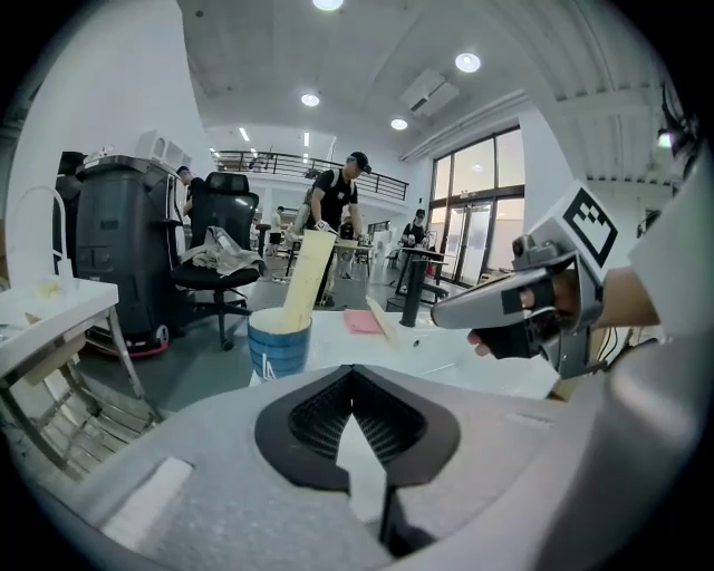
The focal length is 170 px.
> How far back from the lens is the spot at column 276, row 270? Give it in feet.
10
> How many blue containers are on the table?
Just one.
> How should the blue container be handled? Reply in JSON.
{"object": "blue container", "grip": "gentle but firm, around the sides", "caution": "keep it upright so the tall yellow item inside doesn't tip out"}
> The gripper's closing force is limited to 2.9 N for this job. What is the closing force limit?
The closing force limit is 2.9 N.
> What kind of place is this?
It is a large indoor workspace with white walls, work tables and tall windows.
